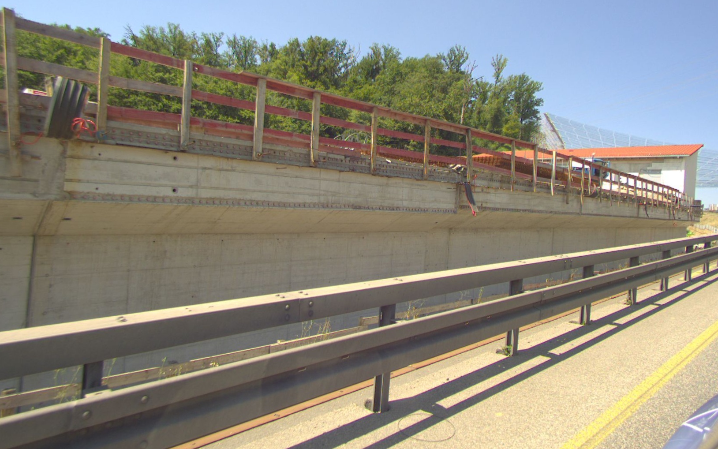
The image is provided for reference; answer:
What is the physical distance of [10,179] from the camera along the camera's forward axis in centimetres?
562

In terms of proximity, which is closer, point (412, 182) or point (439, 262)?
point (412, 182)

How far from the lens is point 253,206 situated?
8235 millimetres

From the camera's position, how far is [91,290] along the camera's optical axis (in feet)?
23.8

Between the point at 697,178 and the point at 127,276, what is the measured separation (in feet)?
185

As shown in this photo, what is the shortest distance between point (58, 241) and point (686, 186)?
5020 cm

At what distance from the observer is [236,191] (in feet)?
25.9

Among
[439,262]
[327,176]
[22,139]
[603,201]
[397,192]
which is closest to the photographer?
[22,139]

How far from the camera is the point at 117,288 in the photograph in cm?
756

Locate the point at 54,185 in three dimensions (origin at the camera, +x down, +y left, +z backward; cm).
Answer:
(-53, 424, -595)

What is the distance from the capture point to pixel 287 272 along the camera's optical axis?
1001 centimetres

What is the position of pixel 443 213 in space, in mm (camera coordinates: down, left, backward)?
(-298, -2397, -12580)

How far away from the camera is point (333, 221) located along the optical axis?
10365 millimetres

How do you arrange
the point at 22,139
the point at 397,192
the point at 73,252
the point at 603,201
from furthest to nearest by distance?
the point at 603,201, the point at 397,192, the point at 73,252, the point at 22,139

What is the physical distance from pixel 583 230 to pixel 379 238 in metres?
15.9

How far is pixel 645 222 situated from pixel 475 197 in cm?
2488

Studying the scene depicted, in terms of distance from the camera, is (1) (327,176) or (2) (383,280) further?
(2) (383,280)

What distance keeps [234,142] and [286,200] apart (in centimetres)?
153

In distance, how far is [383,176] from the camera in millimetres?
10618

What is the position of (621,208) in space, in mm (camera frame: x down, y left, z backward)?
(-832, -14060, -23910)

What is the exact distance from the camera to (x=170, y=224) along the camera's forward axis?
7.80m

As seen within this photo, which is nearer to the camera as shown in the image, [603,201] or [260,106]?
[260,106]

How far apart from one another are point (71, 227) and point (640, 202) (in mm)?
28326
